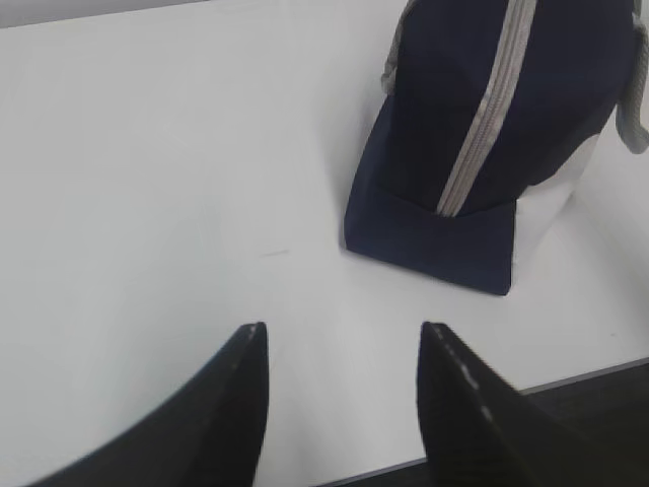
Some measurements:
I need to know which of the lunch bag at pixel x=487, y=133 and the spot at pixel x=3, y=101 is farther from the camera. the spot at pixel x=3, y=101
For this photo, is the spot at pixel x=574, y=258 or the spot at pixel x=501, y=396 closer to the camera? the spot at pixel x=501, y=396
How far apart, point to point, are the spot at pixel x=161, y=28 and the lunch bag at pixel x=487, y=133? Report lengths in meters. around 0.525 meters
